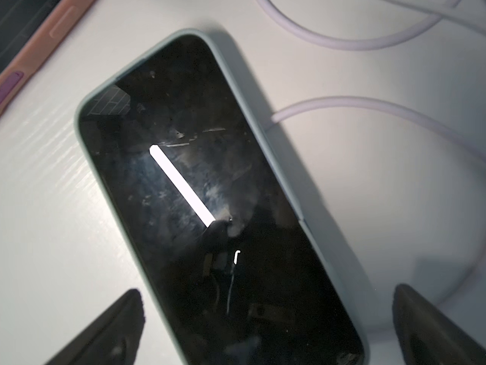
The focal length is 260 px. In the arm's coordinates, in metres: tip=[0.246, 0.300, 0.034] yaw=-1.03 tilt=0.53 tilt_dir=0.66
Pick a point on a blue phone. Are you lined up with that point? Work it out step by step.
Blue phone: pixel (200, 171)
Where the gripper would land: (264, 285)
Error right in the image ≈ -0.027 m
Error up in the image ≈ 0.043 m
Image right, in the arm's axes = (cos(yaw), sin(yaw)) = (cos(-1.03), sin(-1.03)) = (0.515, -0.857)
Image up, in the arm's axes = (-sin(yaw), cos(yaw)) = (0.857, 0.515)
Move = error right × image right + error up × image up = -0.027 × (0.515, -0.857) + 0.043 × (0.857, 0.515) = (0.023, 0.045) m
Target = tip + move = (0.246, 0.300) + (0.023, 0.045) = (0.269, 0.345) m
Distance to move = √(0.023² + 0.045²) = 0.051 m
Lined up (within 0.02 m)? 0.051 ≥ 0.02, so no
